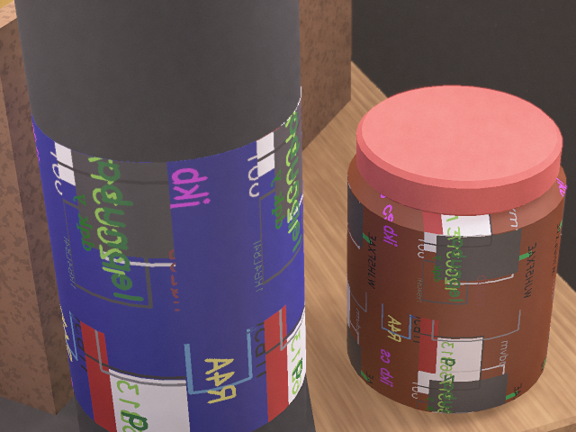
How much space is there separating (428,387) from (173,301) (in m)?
0.136

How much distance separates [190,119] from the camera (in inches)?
14.44

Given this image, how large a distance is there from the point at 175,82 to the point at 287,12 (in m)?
0.043

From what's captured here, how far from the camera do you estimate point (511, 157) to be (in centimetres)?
45.8

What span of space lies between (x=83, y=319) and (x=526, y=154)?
171 millimetres

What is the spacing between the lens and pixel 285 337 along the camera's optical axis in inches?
17.14

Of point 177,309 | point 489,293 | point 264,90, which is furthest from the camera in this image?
point 489,293

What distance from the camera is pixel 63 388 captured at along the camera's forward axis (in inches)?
20.11

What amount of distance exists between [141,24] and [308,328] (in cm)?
23.6

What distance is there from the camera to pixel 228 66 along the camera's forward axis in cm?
36.3

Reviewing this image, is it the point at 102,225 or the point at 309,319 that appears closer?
the point at 102,225

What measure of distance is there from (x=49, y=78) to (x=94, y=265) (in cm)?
6.5

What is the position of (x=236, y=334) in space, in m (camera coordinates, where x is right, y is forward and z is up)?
(-0.017, 0.415, -0.039)

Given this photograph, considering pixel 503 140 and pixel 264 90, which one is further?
pixel 503 140

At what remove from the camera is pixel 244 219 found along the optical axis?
39.4 centimetres

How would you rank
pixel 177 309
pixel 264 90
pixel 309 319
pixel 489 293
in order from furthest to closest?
1. pixel 309 319
2. pixel 489 293
3. pixel 177 309
4. pixel 264 90

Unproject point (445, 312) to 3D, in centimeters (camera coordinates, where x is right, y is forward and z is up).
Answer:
(5.9, 47.1, -3.6)

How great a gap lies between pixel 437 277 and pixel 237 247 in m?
0.098

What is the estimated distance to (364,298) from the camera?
1.618 feet

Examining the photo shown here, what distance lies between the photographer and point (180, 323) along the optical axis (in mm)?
406

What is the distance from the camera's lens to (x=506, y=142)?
0.467 meters

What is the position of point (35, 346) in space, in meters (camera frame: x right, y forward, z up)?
(-0.100, 0.493, -0.052)
